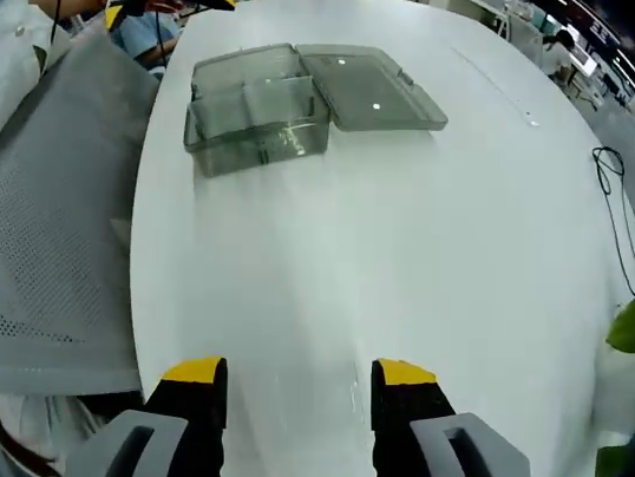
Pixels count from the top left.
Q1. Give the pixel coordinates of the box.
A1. x=257, y=113

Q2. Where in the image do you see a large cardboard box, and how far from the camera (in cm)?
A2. I can't see the large cardboard box here.

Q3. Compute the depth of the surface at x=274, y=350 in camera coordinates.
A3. Somewhere near 14.8 centimeters.

